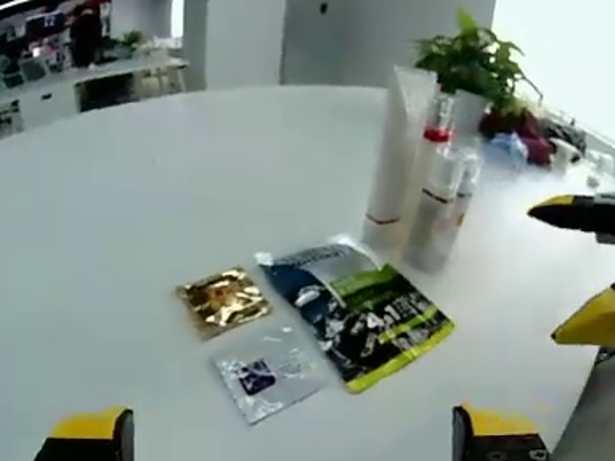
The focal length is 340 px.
The camera's distance to the point at (79,257) comes out to 29.2 cm.
The camera is separated from the point at (338,434) by 18.5 cm.
Looking through the camera, the point at (495,269) is about 35.8 cm away.
The point at (154,159) lies at roughly 51.0 cm from the camera.
